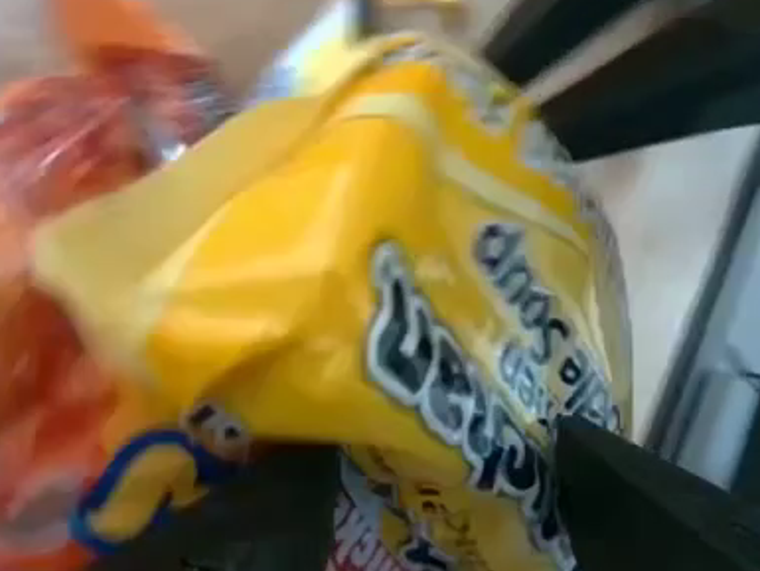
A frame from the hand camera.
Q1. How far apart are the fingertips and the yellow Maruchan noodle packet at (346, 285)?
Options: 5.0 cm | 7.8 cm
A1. 5.0 cm

